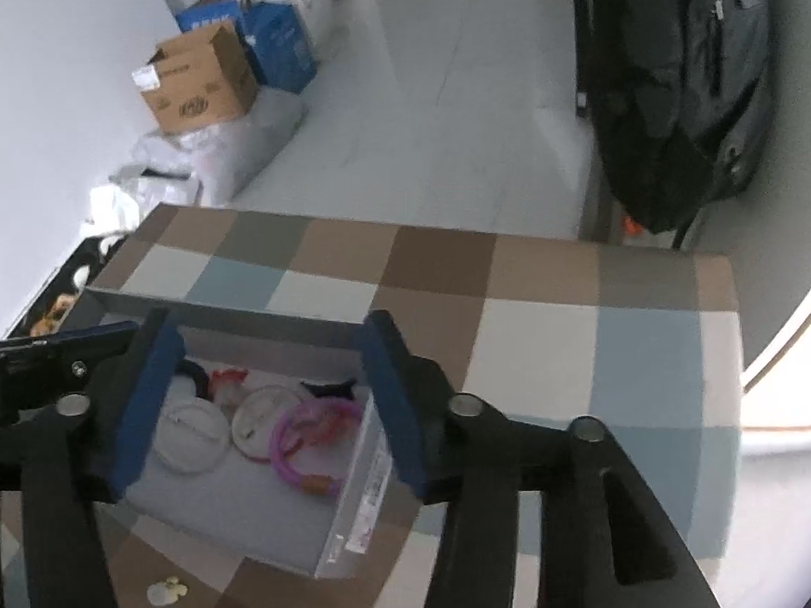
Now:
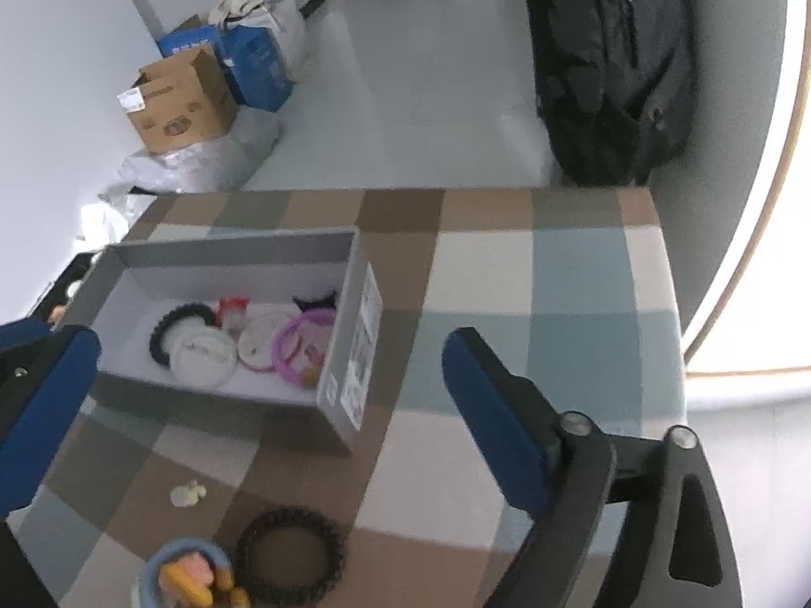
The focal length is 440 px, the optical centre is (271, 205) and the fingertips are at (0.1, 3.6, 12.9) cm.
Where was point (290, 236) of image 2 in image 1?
[301, 317]
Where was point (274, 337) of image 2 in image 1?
[275, 424]
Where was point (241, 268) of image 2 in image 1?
[241, 337]
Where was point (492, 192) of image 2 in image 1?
[551, 246]
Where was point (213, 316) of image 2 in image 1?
[206, 382]
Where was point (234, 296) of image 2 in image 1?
[230, 367]
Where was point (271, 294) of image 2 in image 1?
[276, 366]
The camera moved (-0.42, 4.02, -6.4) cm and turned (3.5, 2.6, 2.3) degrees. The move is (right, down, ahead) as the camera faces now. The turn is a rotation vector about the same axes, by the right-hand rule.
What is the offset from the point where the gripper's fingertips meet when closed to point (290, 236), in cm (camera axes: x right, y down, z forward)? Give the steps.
In image 1: (301, 317)
Lens distortion: small
With the camera's turn undone = (301, 317) rotated by (-3.5, -2.6, -2.3) degrees = (286, 345)
Shift in y = 345 - 236 = 109 px
Pixels from centre = 345 - 205 = 140 px
Depth = (focal length * move down - pixels from centre * move ahead) / shift = (440 * 4.02 - 140 * (-6.4)) / 109 = (1768.8 - (-896)) / 109 = 2664.8 / 109 = 24.4 cm
Right of the camera = (x - centre x) * depth / focal length = (290 - 271) * 24.4 / 440 = 1.1 cm
Down from the camera = (y - centre y) * depth / focal length = (236 - 205) * 24.4 / 440 = 1.7 cm
From the fingertips = (right, down, depth) - fingertips = (1.1, 1.7, 24.4) - (0.1, 3.6, 12.9) = (1.0, -1.9, 11.5) cm
Between the fingers? no
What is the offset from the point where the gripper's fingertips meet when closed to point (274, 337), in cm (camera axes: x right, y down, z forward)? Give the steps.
In image 1: (275, 424)
Lens distortion: too large to triangulate
Depth by eye ≈ 25.0 cm
Right of the camera ≈ 0.2 cm
Down from the camera ≈ 7.7 cm
From the fingertips = (right, down, depth) - fingertips = (0.2, 7.7, 25.0) - (0.1, 3.6, 12.9) = (0.1, 4.1, 12.1) cm
Between the fingers? no
